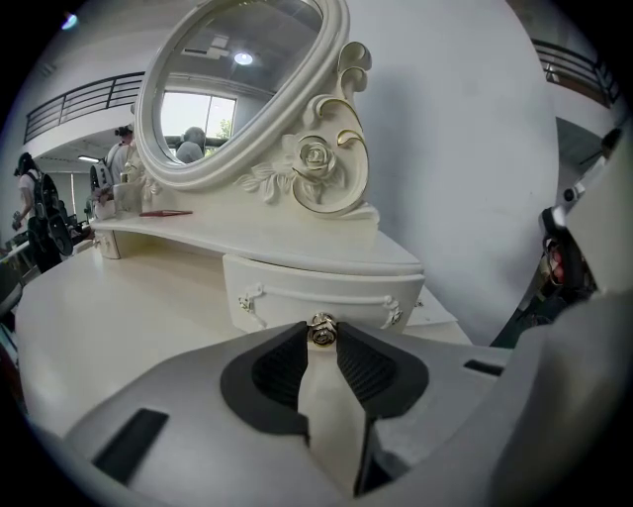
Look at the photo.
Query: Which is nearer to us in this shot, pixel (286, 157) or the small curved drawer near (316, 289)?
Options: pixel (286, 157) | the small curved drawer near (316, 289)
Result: the small curved drawer near (316, 289)
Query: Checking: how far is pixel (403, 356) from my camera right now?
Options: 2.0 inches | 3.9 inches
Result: 2.0 inches
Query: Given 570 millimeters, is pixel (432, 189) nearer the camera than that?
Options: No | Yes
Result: Yes
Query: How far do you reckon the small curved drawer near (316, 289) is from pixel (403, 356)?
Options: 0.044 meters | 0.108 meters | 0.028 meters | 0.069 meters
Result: 0.069 meters
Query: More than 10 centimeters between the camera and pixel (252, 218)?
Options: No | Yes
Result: Yes
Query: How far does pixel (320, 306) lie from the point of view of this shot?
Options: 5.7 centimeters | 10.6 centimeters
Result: 10.6 centimeters
